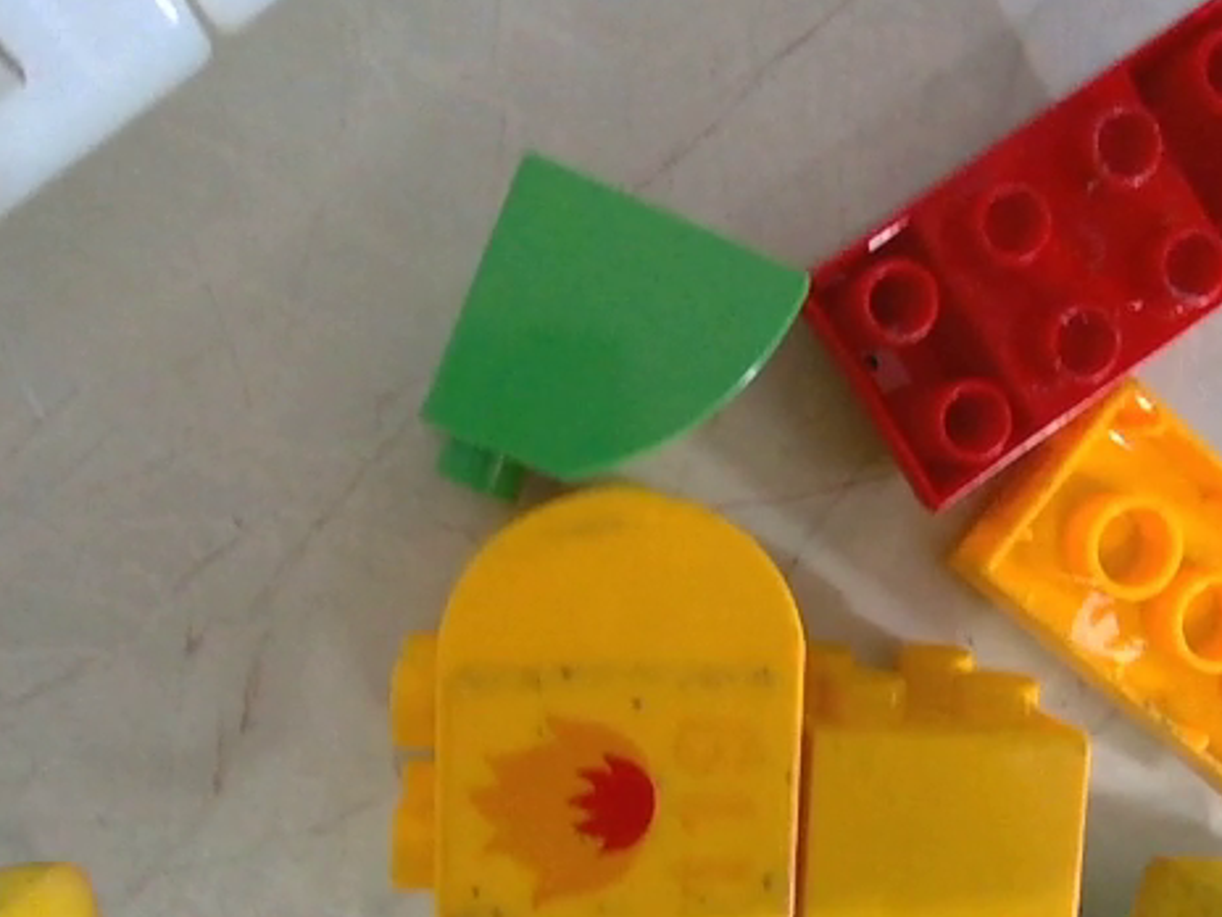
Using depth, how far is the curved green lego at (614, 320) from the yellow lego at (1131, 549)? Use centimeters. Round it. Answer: 8 cm.
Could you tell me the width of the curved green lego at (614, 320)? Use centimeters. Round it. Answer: 3 cm.
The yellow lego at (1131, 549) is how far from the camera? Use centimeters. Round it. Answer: 13 cm.
